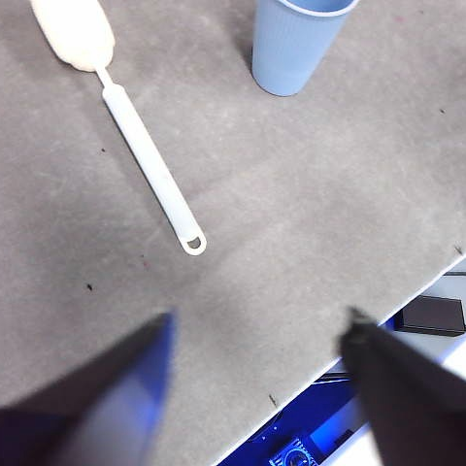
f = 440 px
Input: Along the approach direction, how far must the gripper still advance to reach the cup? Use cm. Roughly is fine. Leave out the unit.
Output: 26
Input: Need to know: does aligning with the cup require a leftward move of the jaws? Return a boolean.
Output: False
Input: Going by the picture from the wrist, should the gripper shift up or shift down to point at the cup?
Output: up
